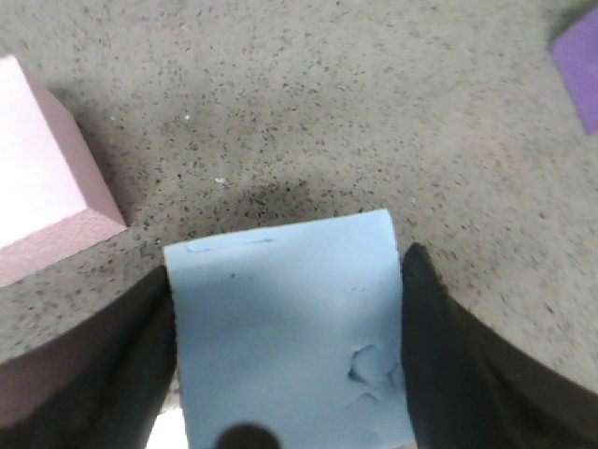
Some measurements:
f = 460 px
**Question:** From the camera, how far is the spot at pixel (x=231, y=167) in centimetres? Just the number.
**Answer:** 23.2

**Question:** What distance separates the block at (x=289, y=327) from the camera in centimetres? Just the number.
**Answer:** 10.8

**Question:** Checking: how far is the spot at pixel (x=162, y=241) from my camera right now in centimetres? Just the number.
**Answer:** 22.2

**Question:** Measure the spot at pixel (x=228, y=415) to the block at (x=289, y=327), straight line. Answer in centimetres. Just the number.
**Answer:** 2.4

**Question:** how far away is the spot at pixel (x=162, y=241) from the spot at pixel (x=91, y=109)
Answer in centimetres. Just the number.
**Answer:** 7.5

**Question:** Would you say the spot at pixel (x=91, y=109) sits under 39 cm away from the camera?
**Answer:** Yes

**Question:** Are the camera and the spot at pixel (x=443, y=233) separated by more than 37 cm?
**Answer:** No

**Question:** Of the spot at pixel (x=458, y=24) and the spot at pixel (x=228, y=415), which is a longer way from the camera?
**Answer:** spot at pixel (x=458, y=24)

